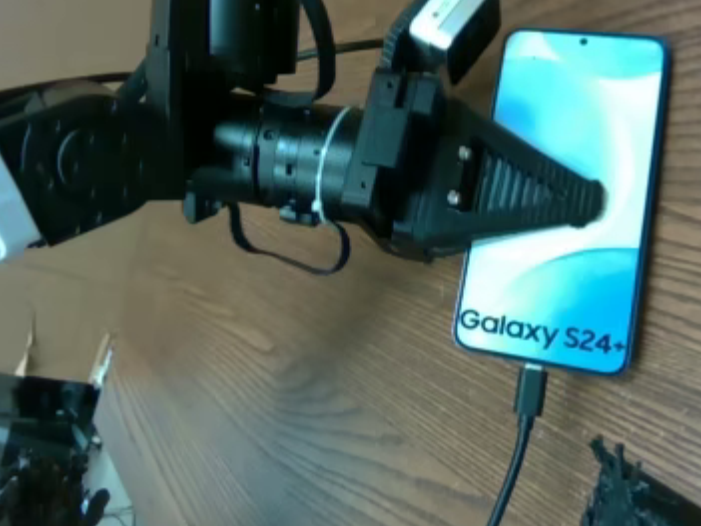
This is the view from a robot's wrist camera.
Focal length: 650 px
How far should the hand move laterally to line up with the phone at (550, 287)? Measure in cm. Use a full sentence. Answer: With respect to the gripper tips, the lateral displacement of the phone at (550, 287) is 10 centimetres to the right.
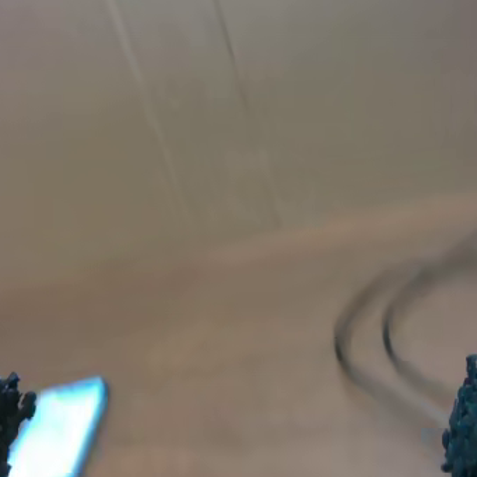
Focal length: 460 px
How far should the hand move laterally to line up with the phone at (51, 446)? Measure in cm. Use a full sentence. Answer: With respect to the gripper tips, the lateral displacement of the phone at (51, 446) is 16 centimetres to the left.
